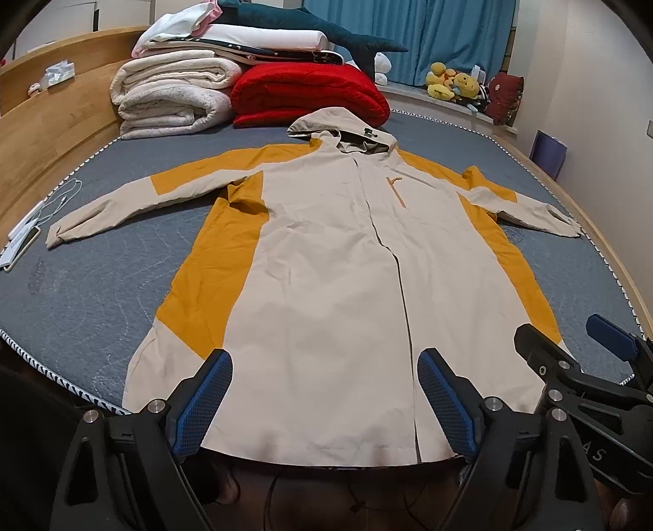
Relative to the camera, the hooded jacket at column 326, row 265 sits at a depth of 33.9 cm.
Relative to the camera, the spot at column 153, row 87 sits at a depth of 65.7 cm.
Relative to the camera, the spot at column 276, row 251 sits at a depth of 35.7 cm.
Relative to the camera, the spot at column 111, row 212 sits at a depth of 40.9 cm.
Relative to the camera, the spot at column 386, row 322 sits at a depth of 28.1 cm.
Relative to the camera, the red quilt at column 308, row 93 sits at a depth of 74.6 cm.
